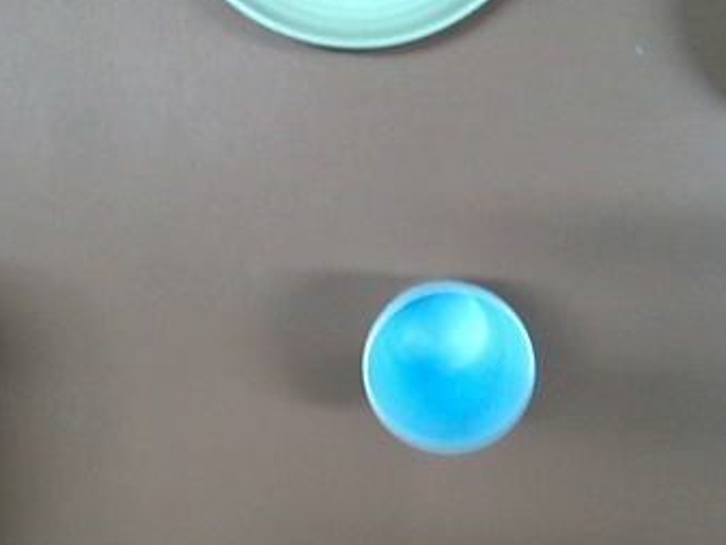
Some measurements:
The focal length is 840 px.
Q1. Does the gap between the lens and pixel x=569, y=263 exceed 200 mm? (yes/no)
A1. Yes

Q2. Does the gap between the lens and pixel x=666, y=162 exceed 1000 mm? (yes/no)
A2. No

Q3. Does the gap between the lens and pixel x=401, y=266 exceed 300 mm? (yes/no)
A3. Yes

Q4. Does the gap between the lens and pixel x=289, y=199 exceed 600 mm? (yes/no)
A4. No

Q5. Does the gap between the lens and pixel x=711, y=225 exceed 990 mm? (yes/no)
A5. No

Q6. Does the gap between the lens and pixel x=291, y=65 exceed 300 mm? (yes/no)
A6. Yes

